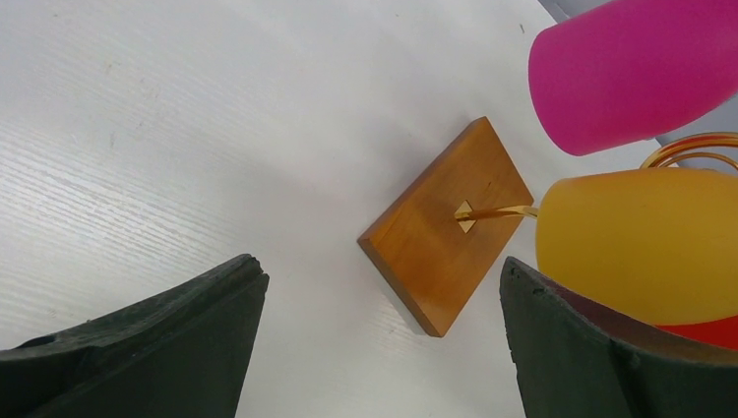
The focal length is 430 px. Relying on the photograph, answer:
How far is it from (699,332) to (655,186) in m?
0.105

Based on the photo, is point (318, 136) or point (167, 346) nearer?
point (167, 346)

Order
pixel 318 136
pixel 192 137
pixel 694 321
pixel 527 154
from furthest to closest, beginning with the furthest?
pixel 527 154 → pixel 318 136 → pixel 192 137 → pixel 694 321

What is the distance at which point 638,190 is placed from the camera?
0.623ft

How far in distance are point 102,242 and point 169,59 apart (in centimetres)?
13.3

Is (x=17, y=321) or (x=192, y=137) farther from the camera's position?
(x=192, y=137)

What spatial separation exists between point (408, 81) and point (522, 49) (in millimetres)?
218

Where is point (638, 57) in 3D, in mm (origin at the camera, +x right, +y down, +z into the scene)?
(132, -74, 201)

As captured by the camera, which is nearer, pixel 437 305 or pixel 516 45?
pixel 437 305

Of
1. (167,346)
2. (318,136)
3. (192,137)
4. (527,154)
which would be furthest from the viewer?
(527,154)

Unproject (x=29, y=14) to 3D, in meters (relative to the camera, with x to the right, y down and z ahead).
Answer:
(-0.203, -0.116, 0.267)

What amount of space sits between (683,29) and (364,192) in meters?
0.255

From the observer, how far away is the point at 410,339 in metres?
0.389

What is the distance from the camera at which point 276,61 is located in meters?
0.352

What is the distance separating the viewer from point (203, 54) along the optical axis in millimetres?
320

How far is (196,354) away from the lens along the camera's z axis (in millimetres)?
102

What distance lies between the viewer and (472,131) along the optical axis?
17.61 inches

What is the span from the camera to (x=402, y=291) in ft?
1.230

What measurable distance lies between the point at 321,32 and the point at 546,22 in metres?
0.387

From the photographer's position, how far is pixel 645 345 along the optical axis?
7.1cm

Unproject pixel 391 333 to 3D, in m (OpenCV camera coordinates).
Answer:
(0.020, 0.111, 0.378)

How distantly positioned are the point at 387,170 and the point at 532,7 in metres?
0.374

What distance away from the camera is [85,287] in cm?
26.3
